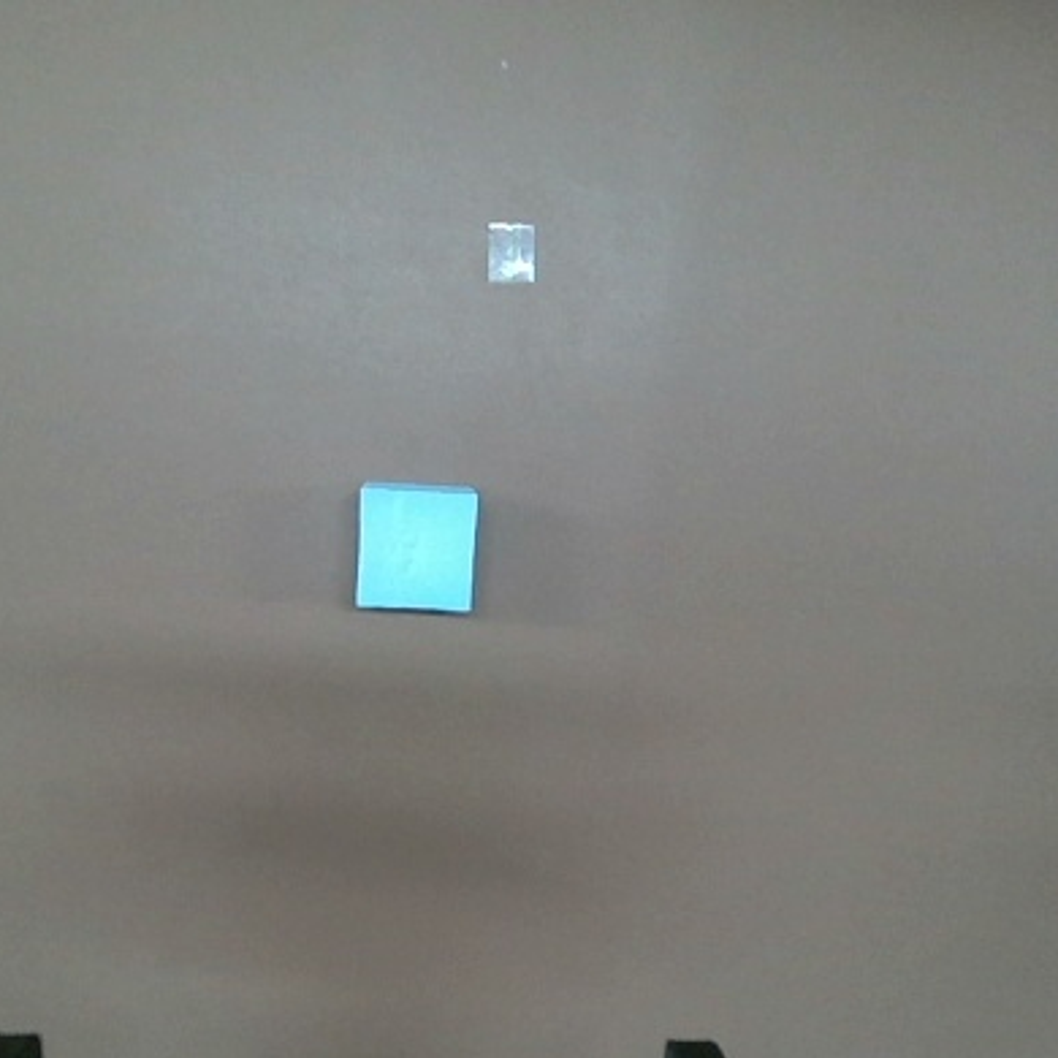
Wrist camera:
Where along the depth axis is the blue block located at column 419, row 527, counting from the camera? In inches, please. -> Approx. 21.2 in.
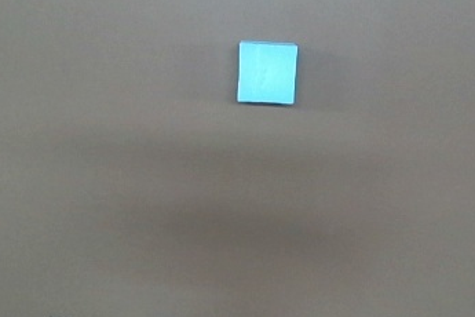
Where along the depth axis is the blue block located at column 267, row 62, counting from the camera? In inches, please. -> Approx. 21.8 in.
